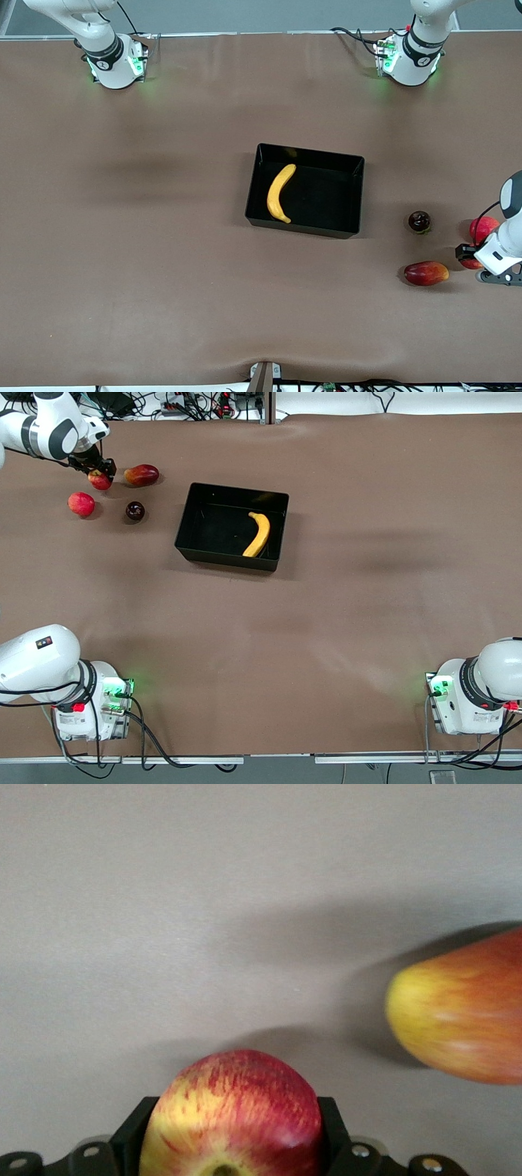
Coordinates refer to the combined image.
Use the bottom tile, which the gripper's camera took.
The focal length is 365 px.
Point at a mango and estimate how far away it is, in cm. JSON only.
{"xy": [483, 1012], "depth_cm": 13.6}
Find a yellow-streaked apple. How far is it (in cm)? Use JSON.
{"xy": [234, 1120], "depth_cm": 11.9}
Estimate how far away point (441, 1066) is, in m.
0.151
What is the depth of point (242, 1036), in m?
0.197
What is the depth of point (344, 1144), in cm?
11.7
